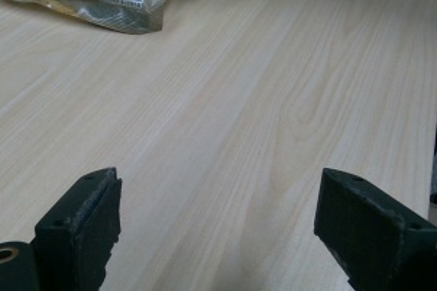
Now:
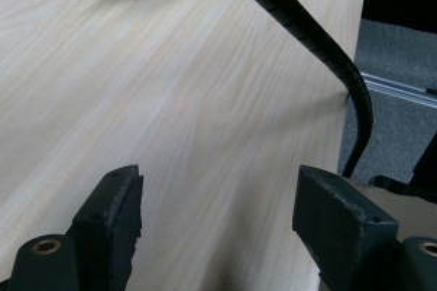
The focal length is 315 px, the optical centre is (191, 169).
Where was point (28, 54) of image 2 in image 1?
[101, 50]
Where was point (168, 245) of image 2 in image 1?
[254, 262]
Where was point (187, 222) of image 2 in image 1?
[273, 238]
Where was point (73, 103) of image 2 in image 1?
[148, 104]
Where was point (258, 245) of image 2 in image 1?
hidden
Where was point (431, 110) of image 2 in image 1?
out of view
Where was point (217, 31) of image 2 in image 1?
[292, 34]
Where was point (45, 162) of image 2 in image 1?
[124, 164]
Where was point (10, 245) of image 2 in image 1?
hidden
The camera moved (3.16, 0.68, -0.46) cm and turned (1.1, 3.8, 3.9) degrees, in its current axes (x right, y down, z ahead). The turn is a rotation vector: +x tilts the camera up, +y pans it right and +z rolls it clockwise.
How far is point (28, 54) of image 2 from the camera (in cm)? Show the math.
Same point in image 1: (101, 50)
Lens distortion: small
Without the rotation = (101, 50) rotated by (-1.1, -3.8, -3.9) degrees = (71, 61)
Disparity in x = 71 - 28 = 43 px
Pixels from centre = 71 - 191 = -120 px
Depth = (focal length · move right - pixels from centre · move ahead) / disparity = (315 · 3.16 - (-120) · (-0.46)) / 43 = (995.4 - 55.2) / 43 = 940.2 / 43 = 21.9 cm
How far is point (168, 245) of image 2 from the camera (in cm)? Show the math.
Same point in image 1: (254, 262)
Lens distortion: small
Without the rotation = (254, 262) rotated by (-1.1, -3.8, -3.9) degrees = (239, 264)
Disparity in x = 239 - 168 = 71 px
Pixels from centre = 239 - 191 = 48 px
Depth = (focal length · move right - pixels from centre · move ahead) / disparity = (315 · 3.16 - 48 · (-0.46)) / 71 = (995.4 - (-22.08)) / 71 = 1017.48 / 71 = 14.3 cm
